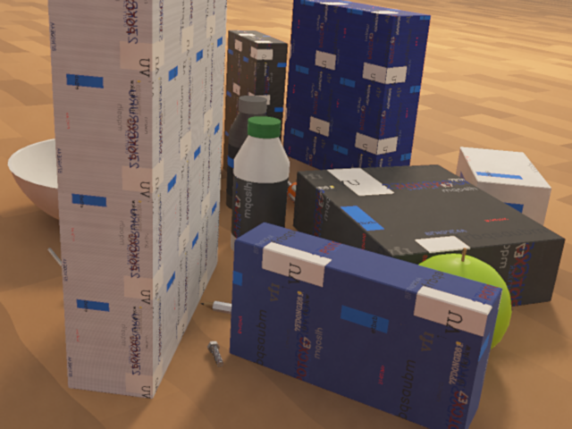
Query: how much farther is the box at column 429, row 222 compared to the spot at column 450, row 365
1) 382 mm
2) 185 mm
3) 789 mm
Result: 2
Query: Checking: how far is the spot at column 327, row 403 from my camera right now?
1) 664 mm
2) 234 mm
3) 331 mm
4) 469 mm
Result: 4
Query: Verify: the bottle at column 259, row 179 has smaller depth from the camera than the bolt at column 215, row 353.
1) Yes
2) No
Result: 2
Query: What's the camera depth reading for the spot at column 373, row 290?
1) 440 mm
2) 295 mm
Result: 1
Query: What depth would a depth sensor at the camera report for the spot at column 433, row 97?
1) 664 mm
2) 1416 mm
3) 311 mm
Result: 2
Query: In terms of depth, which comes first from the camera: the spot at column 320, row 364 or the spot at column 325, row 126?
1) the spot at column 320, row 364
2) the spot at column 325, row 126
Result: 1
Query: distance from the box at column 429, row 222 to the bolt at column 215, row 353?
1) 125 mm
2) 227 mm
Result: 2
